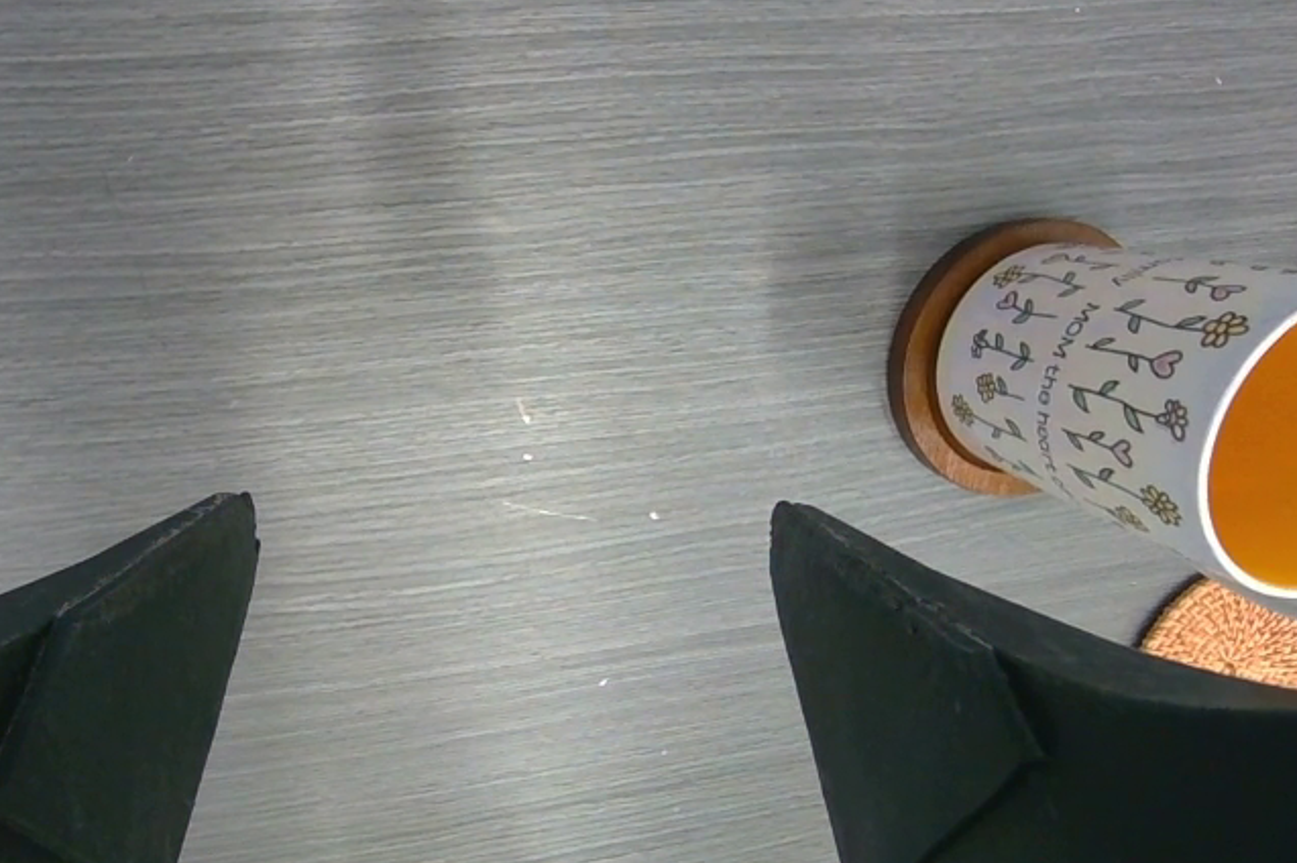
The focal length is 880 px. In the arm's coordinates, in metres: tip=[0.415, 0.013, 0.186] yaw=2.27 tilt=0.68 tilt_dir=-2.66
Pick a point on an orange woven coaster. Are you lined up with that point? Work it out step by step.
Orange woven coaster: at (1218, 634)
Where the gripper would land if lowered straight down: (435, 360)
Error right in the image ≈ 0.352 m
Error up in the image ≈ -0.134 m
Image right, in the arm's axes = (cos(yaw), sin(yaw)) = (cos(2.27), sin(2.27)) = (-0.644, 0.765)
Image up, in the arm's axes = (-sin(yaw), cos(yaw)) = (-0.765, -0.644)
Move = error right × image right + error up × image up = 0.352 × (-0.644, 0.765) + (-0.134) × (-0.765, -0.644) = (-0.124, 0.356) m
Target = tip + move = (0.415, 0.013) + (-0.124, 0.356) = (0.291, 0.369) m
Distance to move = √((-0.124)² + 0.356²) = 0.377 m
Lined up (within 0.02 m)? 0.377 ≥ 0.02, so no
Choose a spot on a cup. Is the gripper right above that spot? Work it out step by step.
Cup: at (1157, 381)
Where the gripper would land if lowered straight down: (435, 360)
Error right in the image ≈ 0.186 m
Error up in the image ≈ 0.007 m, after correcting for the viewing angle (in raw pixels, the point is below the landing spot)
Image right, in the arm's axes = (cos(yaw), sin(yaw)) = (cos(2.27), sin(2.27)) = (-0.644, 0.765)
Image up, in the arm's axes = (-sin(yaw), cos(yaw)) = (-0.765, -0.644)
Move = error right × image right + error up × image up = 0.186 × (-0.644, 0.765) + 0.007 × (-0.765, -0.644) = (-0.125, 0.138) m
Target = tip + move = (0.415, 0.013) + (-0.125, 0.138) = (0.290, 0.151) m
Distance to move = √((-0.125)² + 0.138²) = 0.186 m
Lined up (within 0.02 m)? 0.186 ≥ 0.02, so no
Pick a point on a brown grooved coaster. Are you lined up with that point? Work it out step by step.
Brown grooved coaster: at (990, 247)
Where the gripper would land if lowered straight down: (435, 360)
Error right in the image ≈ 0.205 m
Error up in the image ≈ 0.040 m
Image right, in the arm's axes = (cos(yaw), sin(yaw)) = (cos(2.27), sin(2.27)) = (-0.644, 0.765)
Image up, in the arm's axes = (-sin(yaw), cos(yaw)) = (-0.765, -0.644)
Move = error right × image right + error up × image up = 0.205 × (-0.644, 0.765) + 0.040 × (-0.765, -0.644) = (-0.163, 0.131) m
Target = tip + move = (0.415, 0.013) + (-0.163, 0.131) = (0.252, 0.144) m
Distance to move = √((-0.163)² + 0.131²) = 0.209 m
Lined up (within 0.02 m)? 0.209 ≥ 0.02, so no
